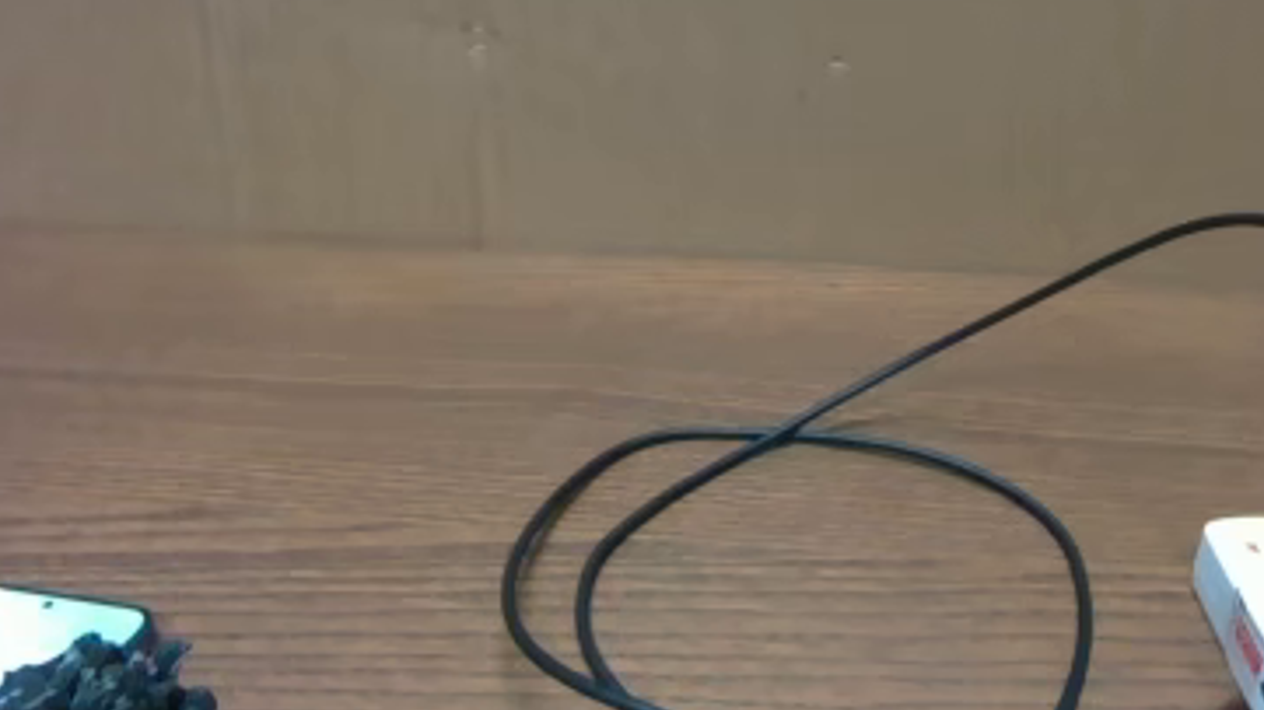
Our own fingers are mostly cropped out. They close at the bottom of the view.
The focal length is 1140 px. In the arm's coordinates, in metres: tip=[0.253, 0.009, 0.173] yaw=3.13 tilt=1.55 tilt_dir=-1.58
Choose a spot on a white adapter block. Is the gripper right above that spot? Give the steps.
White adapter block: at (1255, 554)
Going straight down, the gripper lands: below the picture
Offset right in the picture ≈ 0.174 m
Offset up in the picture ≈ 0.224 m
Picture right, in the arm's axes = (cos(yaw), sin(yaw)) = (cos(3.13), sin(3.13)) = (-1.000, 0.012)
Picture up, in the arm's axes = (-sin(yaw), cos(yaw)) = (-0.012, -1.000)
Move = offset right × picture right + offset up × picture up = 0.174 × (-1.000, 0.012) + 0.224 × (-0.012, -1.000) = (-0.177, -0.222) m
Target = tip + move = (0.253, 0.009) + (-0.177, -0.222) = (0.076, -0.213) m
Distance to move = √((-0.177)² + (-0.222)²) = 0.284 m
Lined up (within 0.02 m)? 0.284 ≥ 0.02, so no
